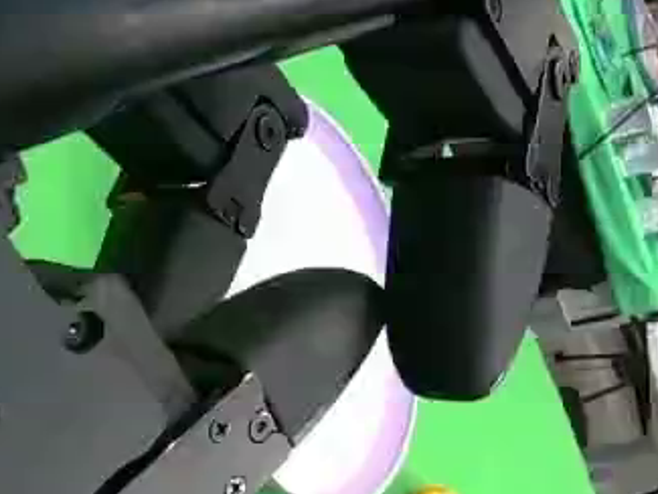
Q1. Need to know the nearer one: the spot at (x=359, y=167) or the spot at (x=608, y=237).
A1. the spot at (x=359, y=167)

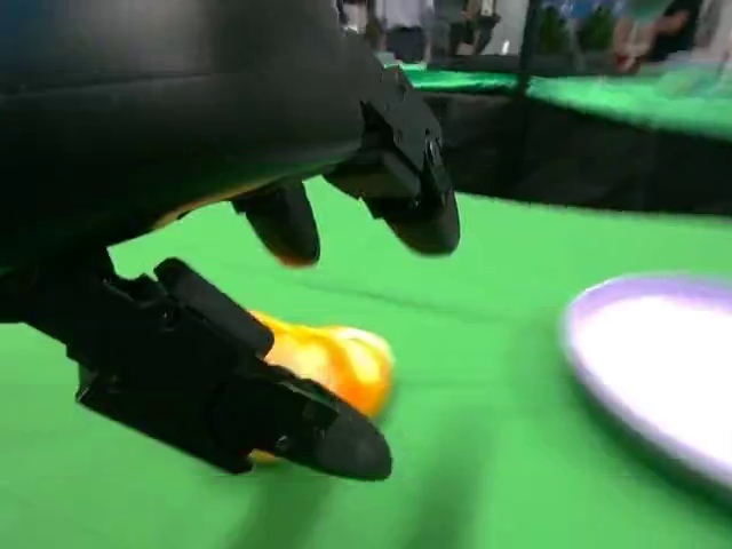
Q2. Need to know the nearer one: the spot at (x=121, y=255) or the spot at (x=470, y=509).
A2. the spot at (x=470, y=509)

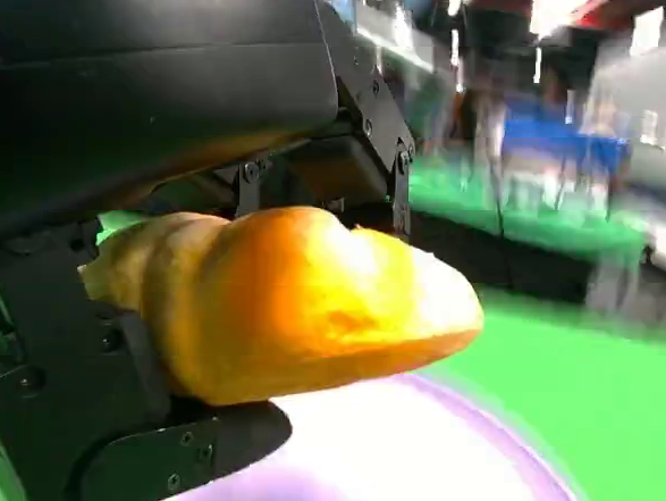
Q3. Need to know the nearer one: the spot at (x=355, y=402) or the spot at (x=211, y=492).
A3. the spot at (x=211, y=492)

